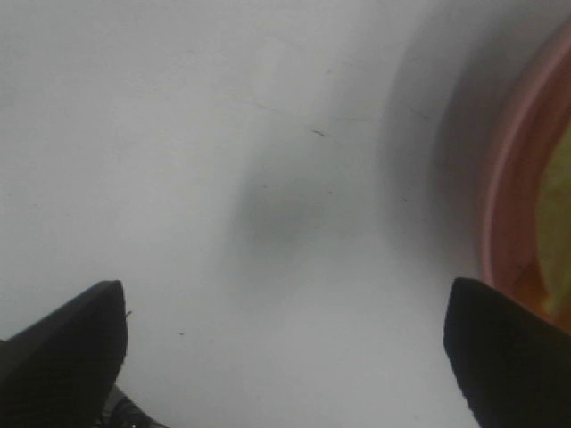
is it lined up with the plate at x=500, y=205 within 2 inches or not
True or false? False.
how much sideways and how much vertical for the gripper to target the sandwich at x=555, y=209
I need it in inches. right 4.2 and up 0.2
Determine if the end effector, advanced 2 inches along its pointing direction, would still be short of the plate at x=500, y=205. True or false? True.
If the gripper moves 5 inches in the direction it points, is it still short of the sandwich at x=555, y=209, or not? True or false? False.
